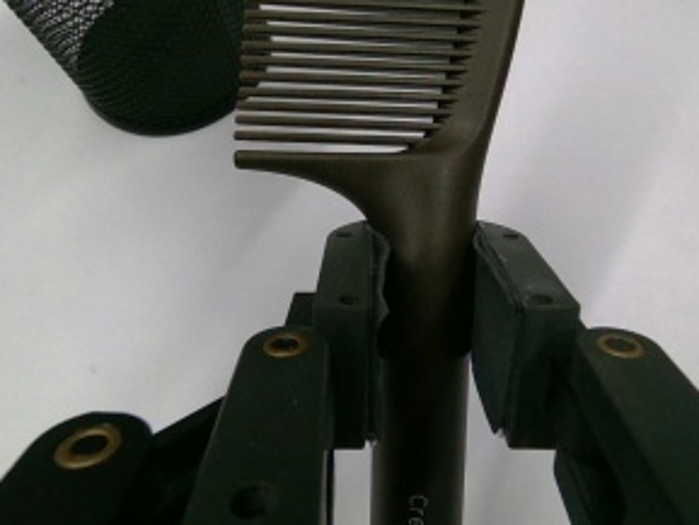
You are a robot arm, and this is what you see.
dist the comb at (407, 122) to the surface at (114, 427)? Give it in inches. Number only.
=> 3
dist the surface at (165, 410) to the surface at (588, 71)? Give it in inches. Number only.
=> 8
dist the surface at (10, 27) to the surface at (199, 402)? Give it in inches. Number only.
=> 8
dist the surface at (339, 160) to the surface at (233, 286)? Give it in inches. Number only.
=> 4
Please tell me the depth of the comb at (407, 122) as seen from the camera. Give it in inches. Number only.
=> 4
